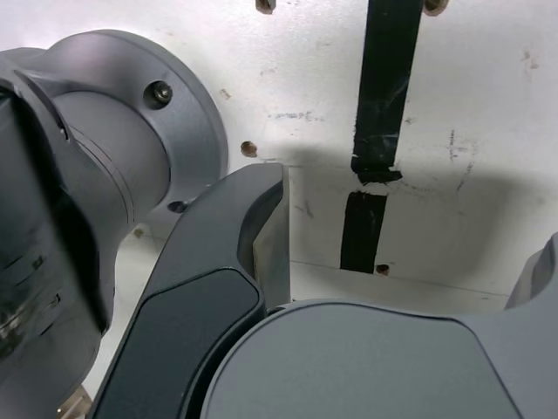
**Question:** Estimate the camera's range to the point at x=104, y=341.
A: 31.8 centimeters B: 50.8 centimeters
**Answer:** A

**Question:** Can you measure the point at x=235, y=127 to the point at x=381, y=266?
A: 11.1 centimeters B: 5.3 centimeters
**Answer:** A

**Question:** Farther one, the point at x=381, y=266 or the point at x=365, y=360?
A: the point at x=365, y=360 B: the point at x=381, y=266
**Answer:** B

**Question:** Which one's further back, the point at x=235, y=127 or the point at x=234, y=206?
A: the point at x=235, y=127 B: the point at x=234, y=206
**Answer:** A

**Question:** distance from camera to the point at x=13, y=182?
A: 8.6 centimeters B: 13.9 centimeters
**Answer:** A

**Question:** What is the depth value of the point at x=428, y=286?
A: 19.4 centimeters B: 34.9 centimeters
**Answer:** A

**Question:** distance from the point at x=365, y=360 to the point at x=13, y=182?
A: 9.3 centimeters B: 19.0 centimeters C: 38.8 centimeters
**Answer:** A

